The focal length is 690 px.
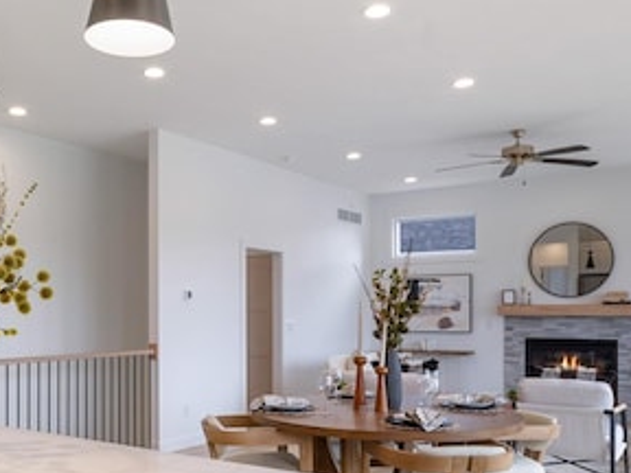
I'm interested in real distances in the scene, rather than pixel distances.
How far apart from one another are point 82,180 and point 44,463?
18.1ft

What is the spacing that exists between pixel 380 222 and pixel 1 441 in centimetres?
864

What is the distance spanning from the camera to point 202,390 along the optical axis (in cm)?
668

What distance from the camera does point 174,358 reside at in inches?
246

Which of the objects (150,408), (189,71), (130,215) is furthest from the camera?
(130,215)

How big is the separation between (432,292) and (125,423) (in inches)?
203

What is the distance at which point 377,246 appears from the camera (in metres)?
10.3

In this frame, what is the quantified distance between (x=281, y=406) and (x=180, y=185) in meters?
3.37

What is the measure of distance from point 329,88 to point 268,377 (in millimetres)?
4270

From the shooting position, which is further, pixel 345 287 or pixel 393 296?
pixel 345 287

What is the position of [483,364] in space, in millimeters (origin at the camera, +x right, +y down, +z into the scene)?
(2148, 1726, 9441)

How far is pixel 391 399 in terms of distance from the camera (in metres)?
3.83

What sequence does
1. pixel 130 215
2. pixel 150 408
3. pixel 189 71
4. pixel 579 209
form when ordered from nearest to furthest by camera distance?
pixel 189 71 < pixel 150 408 < pixel 130 215 < pixel 579 209

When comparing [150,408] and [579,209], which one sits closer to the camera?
[150,408]

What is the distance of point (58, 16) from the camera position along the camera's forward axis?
12.8 feet

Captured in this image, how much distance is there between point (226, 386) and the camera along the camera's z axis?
23.1ft

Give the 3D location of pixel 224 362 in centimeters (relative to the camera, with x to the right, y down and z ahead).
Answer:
(-96, 131, 702)

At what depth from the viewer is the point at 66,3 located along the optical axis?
12.3 ft

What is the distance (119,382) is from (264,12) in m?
3.63

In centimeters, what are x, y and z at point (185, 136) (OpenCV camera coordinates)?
(-127, -94, 664)

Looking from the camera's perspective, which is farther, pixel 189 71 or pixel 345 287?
pixel 345 287

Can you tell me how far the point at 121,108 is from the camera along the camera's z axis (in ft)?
18.6

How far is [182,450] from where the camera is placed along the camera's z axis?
20.5ft
